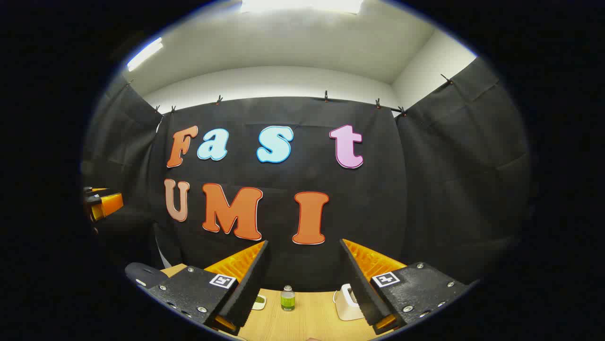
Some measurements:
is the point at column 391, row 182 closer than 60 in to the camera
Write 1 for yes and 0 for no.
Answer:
1
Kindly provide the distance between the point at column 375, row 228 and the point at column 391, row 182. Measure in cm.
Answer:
30.8 cm
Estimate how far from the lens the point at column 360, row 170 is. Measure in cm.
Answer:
78.0 cm
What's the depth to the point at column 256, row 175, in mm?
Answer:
736 mm
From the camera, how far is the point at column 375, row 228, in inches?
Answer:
27.3 in
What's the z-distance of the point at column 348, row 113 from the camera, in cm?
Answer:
88.4 cm
